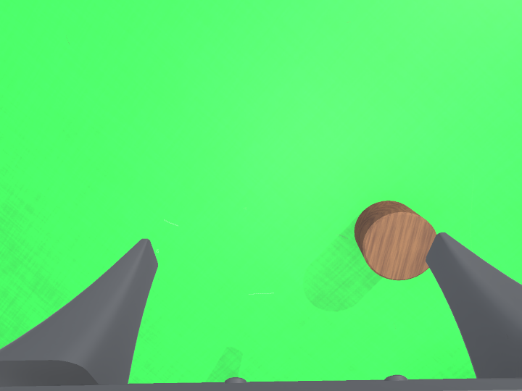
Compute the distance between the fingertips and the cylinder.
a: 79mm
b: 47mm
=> a
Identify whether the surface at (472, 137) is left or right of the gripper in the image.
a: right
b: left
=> a
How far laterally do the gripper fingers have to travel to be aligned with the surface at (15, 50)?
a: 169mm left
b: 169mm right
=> a
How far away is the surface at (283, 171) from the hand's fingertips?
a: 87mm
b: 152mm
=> a
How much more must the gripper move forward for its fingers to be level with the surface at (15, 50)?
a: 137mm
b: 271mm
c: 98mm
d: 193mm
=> a
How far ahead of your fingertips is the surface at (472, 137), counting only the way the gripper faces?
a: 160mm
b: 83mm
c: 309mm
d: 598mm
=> b
